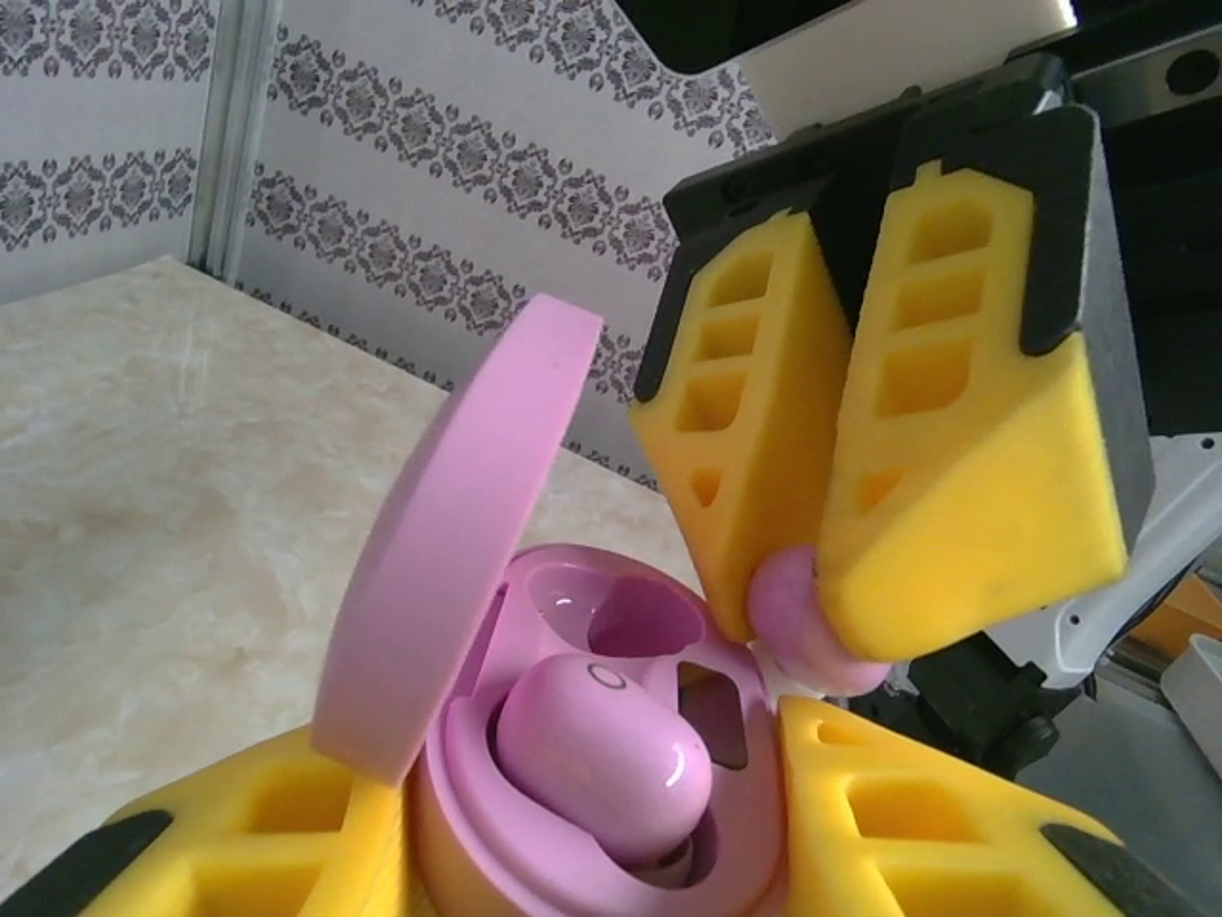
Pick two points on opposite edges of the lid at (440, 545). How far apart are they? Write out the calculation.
Physical size ~ 4.9 cm
Endpoints: (344, 763), (550, 299)
Apparent size = sqrt((550 - 344)**2 + (763 - 299)**2) = 508 px
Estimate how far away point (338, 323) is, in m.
0.827
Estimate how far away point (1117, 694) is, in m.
0.774
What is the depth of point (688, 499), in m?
0.101
